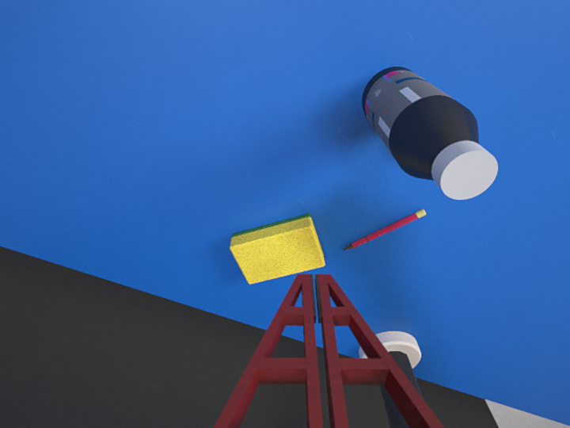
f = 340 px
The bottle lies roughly 12.7 cm from the fingertips.
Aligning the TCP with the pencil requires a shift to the right.
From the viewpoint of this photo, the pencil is 38.4 cm away.
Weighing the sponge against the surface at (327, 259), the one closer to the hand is the sponge.
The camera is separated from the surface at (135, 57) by 28.3 cm.
